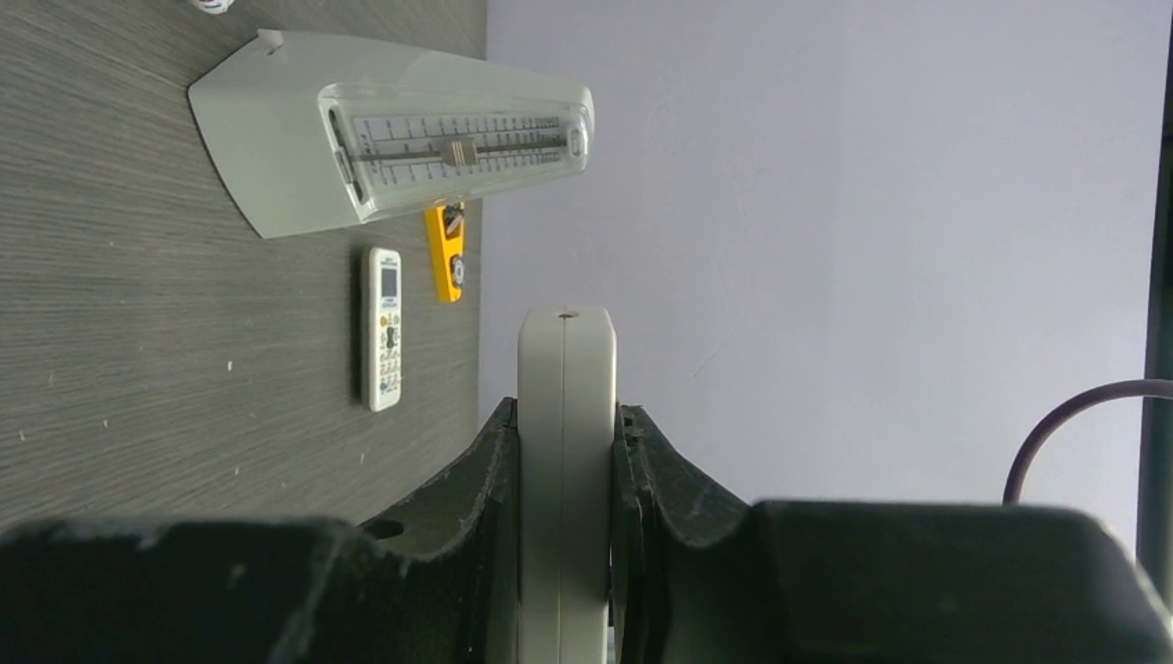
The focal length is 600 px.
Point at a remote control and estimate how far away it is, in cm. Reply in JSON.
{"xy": [381, 266], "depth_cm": 47.5}
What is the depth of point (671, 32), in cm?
84.5
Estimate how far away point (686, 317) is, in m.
0.86
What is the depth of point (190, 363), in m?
0.30
